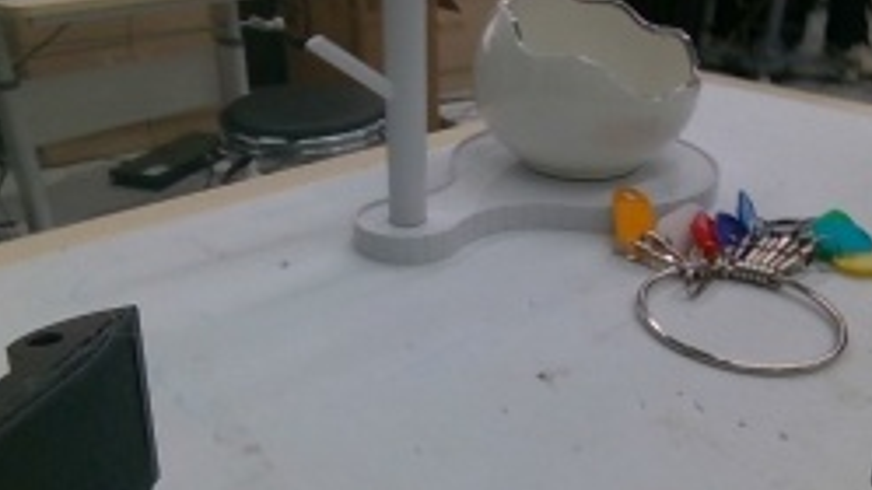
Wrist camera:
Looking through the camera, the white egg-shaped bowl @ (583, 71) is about 40 cm away.
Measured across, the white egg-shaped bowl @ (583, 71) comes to 12 cm.
